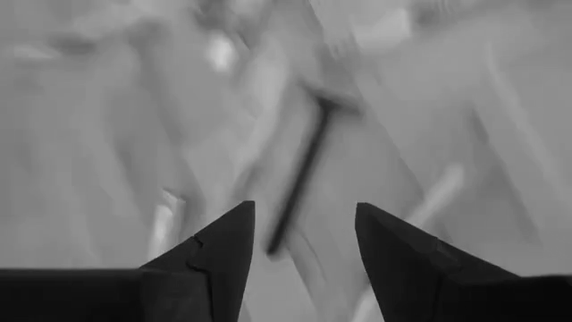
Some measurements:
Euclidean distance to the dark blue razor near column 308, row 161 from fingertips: 0.081 m
